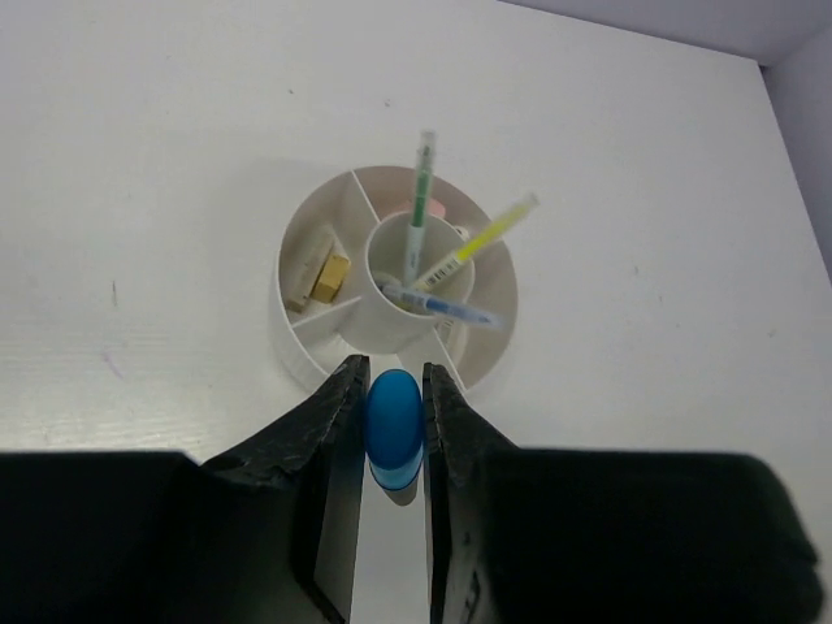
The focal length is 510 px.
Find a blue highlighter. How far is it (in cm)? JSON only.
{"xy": [394, 393], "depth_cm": 11.7}
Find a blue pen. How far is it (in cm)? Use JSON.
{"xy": [423, 302], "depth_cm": 27.3}
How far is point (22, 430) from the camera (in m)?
0.290
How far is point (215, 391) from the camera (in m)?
0.330
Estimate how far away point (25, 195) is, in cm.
32.4
